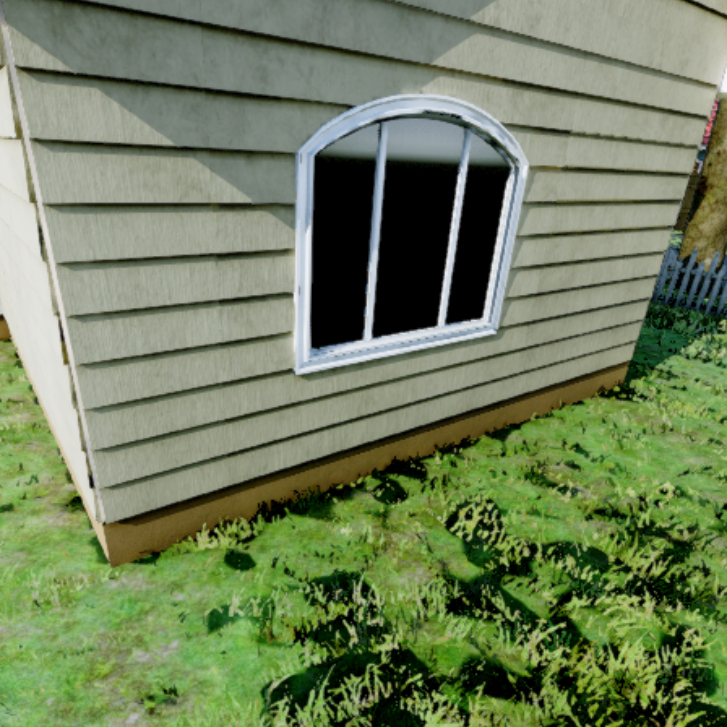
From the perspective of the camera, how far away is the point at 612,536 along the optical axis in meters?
3.68

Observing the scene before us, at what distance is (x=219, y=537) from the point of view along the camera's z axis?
130 inches

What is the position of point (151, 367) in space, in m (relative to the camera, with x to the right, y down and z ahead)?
(-1.17, 0.04, 2.82)

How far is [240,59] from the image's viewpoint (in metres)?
2.66

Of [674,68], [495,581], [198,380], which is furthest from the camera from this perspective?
[674,68]

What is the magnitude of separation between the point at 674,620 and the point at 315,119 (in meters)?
3.54

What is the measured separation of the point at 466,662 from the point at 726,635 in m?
1.58

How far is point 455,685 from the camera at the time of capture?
248 cm

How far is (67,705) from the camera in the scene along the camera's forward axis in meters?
2.20

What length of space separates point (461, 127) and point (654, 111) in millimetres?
2331

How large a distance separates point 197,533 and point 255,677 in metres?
1.11

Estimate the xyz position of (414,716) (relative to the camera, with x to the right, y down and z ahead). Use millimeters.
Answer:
(238, 1655, 2259)

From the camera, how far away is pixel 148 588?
2913 millimetres

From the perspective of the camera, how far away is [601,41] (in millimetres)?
4217

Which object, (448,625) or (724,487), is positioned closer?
(448,625)

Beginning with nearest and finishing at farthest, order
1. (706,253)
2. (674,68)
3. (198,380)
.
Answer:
1. (198,380)
2. (674,68)
3. (706,253)

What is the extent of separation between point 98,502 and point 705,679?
136 inches

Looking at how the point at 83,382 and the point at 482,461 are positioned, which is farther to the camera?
the point at 482,461

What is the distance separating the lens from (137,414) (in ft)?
9.32

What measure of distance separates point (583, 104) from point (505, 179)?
34.6 inches

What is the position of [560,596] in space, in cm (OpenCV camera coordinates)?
(122, 145, 313)

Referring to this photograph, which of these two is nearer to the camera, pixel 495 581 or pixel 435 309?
pixel 495 581

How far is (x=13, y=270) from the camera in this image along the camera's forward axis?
12.6ft
